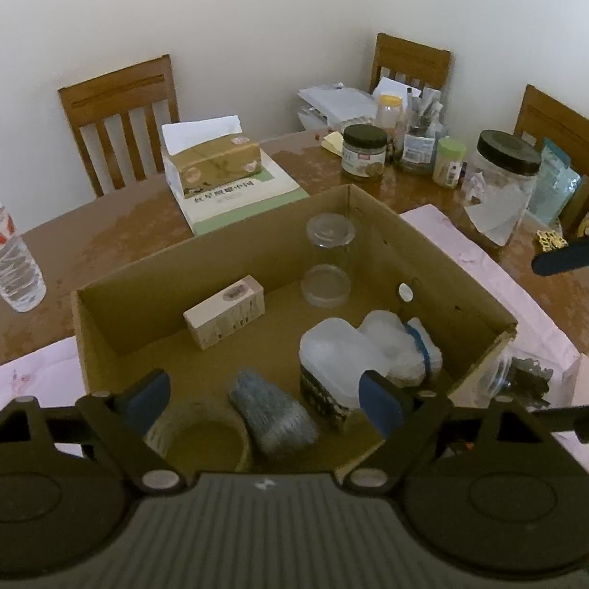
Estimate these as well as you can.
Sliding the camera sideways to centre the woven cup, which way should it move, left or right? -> left
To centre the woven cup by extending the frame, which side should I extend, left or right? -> left
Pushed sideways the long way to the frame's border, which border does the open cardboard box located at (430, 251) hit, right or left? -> left
